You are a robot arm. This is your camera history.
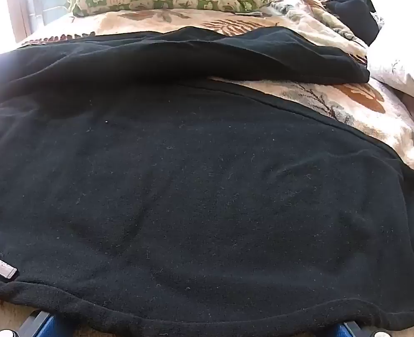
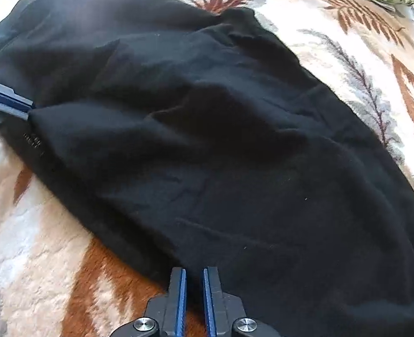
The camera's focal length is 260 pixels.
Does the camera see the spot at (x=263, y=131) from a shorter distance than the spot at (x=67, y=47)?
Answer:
yes
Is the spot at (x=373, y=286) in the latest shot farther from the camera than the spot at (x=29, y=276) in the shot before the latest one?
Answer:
yes
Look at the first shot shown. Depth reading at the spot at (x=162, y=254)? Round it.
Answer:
10 cm
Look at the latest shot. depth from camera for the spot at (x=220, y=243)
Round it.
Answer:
13 cm
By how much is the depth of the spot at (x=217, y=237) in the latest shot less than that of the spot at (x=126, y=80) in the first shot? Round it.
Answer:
7 cm
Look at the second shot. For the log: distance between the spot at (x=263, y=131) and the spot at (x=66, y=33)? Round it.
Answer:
19 cm
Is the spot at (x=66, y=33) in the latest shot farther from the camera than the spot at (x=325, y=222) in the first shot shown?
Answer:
yes
